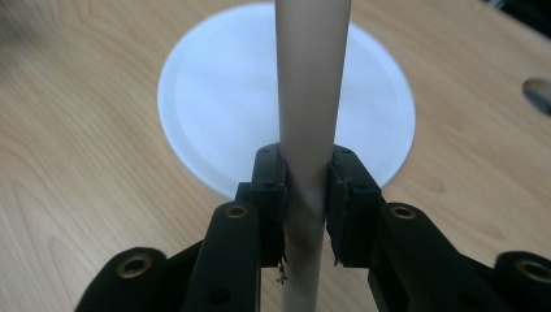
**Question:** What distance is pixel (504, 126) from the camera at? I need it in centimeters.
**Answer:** About 25.0 cm.

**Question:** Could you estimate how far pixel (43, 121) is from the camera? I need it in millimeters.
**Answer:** It's about 210 mm away.

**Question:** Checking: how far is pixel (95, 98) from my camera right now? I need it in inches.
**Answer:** 8.8 in from the camera.

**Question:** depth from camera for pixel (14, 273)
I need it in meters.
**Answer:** Around 0.164 m.

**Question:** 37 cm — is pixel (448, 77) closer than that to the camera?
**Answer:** yes

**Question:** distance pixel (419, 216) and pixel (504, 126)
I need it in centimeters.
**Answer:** I'd say 25.1 cm.

